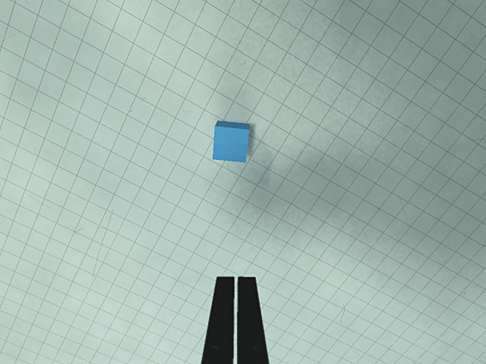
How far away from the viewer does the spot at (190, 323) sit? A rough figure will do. 373 mm.
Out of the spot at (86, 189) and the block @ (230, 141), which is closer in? The block @ (230, 141).
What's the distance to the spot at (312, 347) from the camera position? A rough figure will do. 382 mm.
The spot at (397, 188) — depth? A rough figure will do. 318 mm.
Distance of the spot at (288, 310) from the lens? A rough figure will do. 366 mm.
